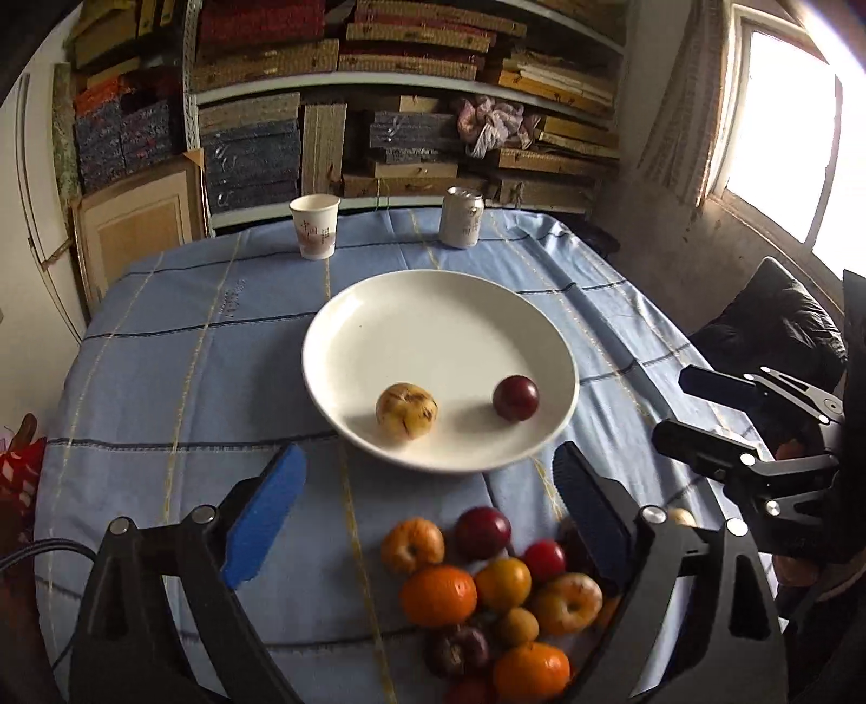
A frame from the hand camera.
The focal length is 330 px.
Q: Assuming the dark red plum at (x=516, y=398) and the drink can at (x=461, y=217) were identical in real size, which would cover fewer pixels, the drink can at (x=461, y=217) or the dark red plum at (x=516, y=398)?
(1) the drink can
(2) the dark red plum
A: 1
Q: A horizontal line sweeps down the photo from the top edge. Which of the yellow speckled fruit at (x=407, y=415) or the drink can at (x=461, y=217) does it touch first?
(1) the yellow speckled fruit
(2) the drink can
A: 2
Q: When the wrist drifts right in the image from above the paper cup at (x=315, y=226), is it going away from or toward the dark red plum at (x=516, y=398)?
(1) away from
(2) toward
A: 2
Q: Suppose one were moved onto the camera's line of sight to the other, both keeping their distances. Which of the dark red plum at (x=516, y=398) or the drink can at (x=461, y=217) would do the blocking?
(1) the drink can
(2) the dark red plum
A: 2
Q: With only the camera's flash lighting them and equally reflective surfaces, which should I tell someone will look brighter, the yellow speckled fruit at (x=407, y=415) or the paper cup at (x=315, y=226)?
(1) the yellow speckled fruit
(2) the paper cup
A: 1
Q: After a quarter turn clockwise of the image, which of the drink can at (x=461, y=217) or the dark red plum at (x=516, y=398) lies closer to the left edge?
(1) the drink can
(2) the dark red plum
A: 2
